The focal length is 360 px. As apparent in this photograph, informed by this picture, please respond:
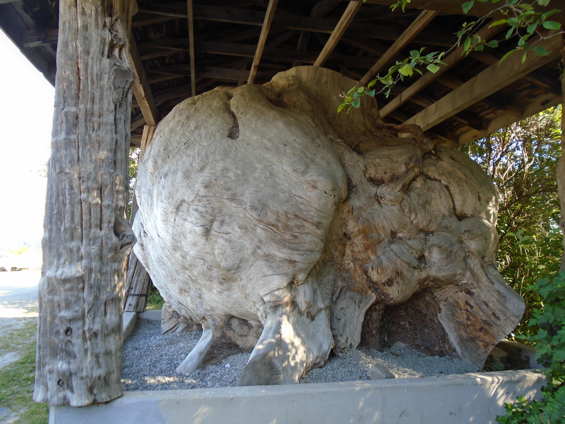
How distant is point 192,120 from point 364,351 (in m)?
2.98

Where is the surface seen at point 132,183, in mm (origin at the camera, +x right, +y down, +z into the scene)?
(-3980, -750, 9484)

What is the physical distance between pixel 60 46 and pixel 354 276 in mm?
3258

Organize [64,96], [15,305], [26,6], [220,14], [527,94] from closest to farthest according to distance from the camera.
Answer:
[64,96]
[26,6]
[220,14]
[527,94]
[15,305]

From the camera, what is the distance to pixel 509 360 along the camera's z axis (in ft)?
13.4

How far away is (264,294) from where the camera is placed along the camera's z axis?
322 cm

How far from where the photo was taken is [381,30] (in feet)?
14.8

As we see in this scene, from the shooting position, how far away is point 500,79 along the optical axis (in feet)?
14.1

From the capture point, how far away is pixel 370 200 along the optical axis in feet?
13.0

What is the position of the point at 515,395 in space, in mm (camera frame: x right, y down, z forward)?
(1987, 1571, 3061)

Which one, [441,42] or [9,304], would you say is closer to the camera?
[441,42]

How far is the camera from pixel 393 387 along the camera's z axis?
2.72 m

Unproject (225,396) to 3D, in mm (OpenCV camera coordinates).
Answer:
(-384, 1243, 2418)

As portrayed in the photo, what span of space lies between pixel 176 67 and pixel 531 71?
15.7 feet

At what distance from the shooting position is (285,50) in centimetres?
506

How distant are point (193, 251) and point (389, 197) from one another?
7.14ft

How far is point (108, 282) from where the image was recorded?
239cm

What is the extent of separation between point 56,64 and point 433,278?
14.9 feet

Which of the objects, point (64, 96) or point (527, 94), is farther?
point (527, 94)

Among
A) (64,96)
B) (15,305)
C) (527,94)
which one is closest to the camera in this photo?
(64,96)

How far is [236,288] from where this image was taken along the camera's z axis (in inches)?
135

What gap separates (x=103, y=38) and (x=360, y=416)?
10.8 ft

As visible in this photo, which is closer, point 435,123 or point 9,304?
point 435,123
